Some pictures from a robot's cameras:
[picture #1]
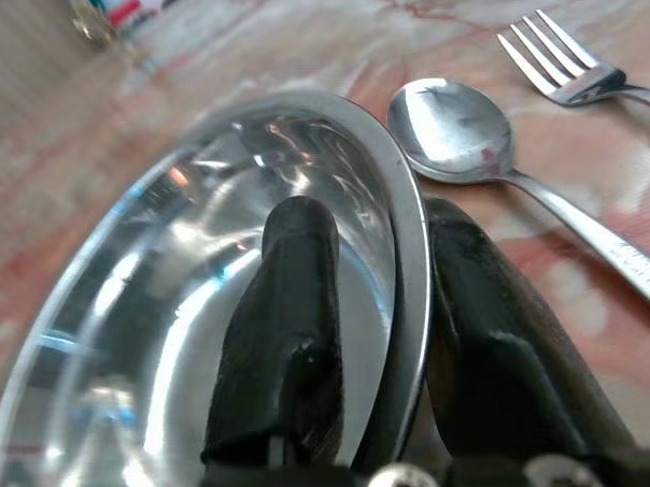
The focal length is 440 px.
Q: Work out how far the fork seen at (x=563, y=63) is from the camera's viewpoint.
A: About 0.157 m from the camera.
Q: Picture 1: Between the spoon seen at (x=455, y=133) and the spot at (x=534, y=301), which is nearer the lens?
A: That's the spot at (x=534, y=301).
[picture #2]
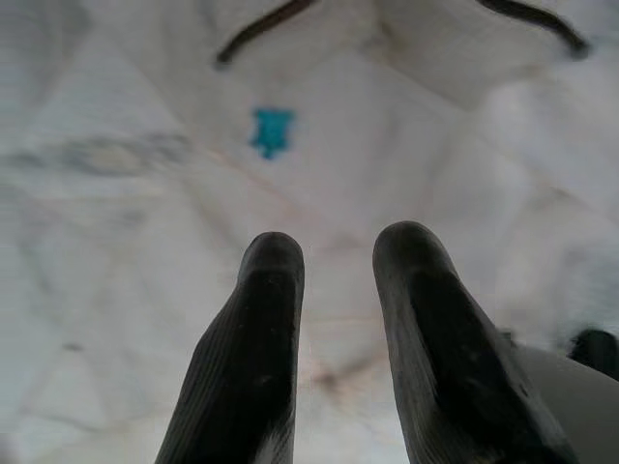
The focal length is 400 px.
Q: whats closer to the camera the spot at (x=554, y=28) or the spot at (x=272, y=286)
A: the spot at (x=272, y=286)
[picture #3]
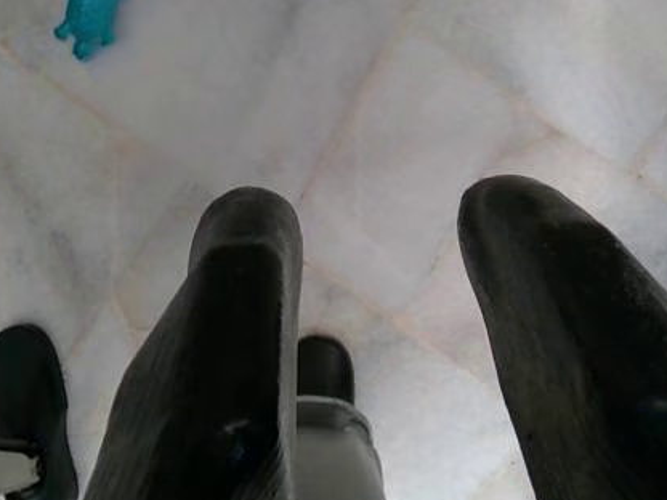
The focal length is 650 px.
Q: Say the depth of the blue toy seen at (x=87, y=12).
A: I'd say 0.641 m.
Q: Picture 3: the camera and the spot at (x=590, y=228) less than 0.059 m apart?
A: No.
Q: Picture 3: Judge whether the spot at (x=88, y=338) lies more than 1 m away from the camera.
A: No.
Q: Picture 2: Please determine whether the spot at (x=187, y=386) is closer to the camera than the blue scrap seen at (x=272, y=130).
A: Yes.
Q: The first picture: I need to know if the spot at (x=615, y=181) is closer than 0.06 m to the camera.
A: No.
